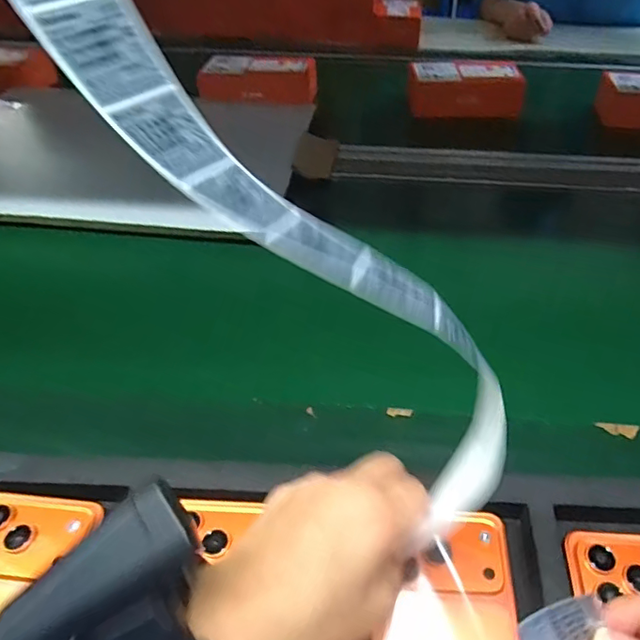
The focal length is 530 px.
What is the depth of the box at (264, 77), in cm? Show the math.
Endpoints: (196, 78), (317, 81)
Actual size: about 21.0 cm
Size in the image = sqrt((317 - 196)^2 + (81 - 78)^2) = 121 px
Depth = focal length * actual size / size in the image = 530 * 21.0 / 121 = 92.0 cm
